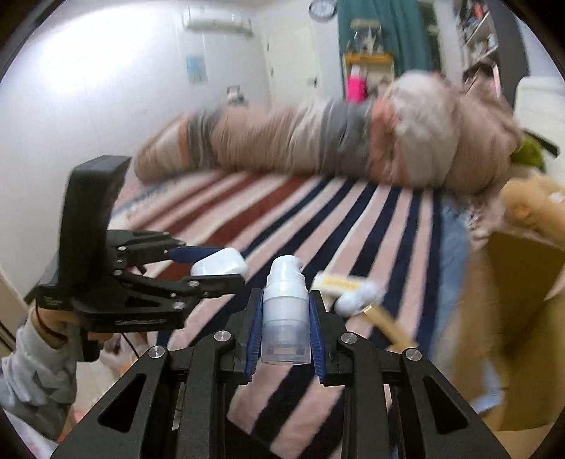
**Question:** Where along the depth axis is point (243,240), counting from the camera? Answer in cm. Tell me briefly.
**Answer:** It's roughly 44.8 centimetres from the lens.

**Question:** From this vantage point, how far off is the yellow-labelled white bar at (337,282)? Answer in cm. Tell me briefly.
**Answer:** Somewhere near 31.4 centimetres.

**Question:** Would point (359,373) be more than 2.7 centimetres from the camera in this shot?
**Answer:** yep

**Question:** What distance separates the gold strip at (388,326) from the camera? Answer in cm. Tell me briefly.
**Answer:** Somewhere near 24.0 centimetres.

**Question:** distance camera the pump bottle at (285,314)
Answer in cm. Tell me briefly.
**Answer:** Somewhere near 10.5 centimetres.

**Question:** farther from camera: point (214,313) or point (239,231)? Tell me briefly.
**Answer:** Point (239,231) is farther.

